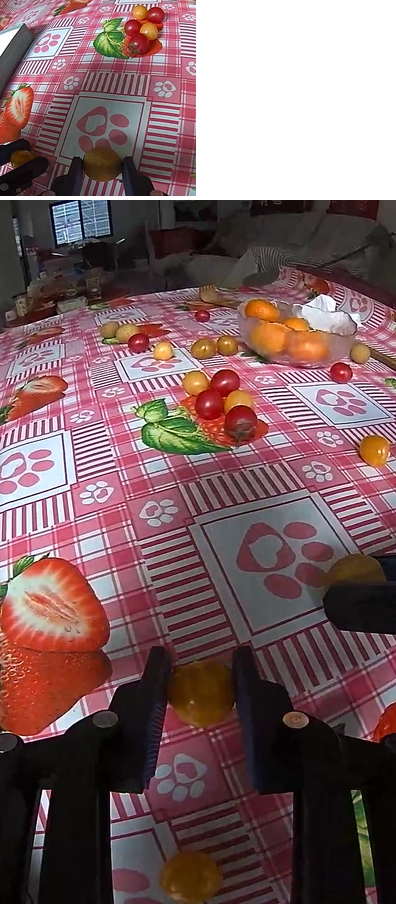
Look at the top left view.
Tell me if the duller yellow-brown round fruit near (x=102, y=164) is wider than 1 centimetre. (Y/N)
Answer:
Y
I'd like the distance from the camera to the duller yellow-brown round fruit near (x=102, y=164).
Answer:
About 11.1 centimetres from the camera.
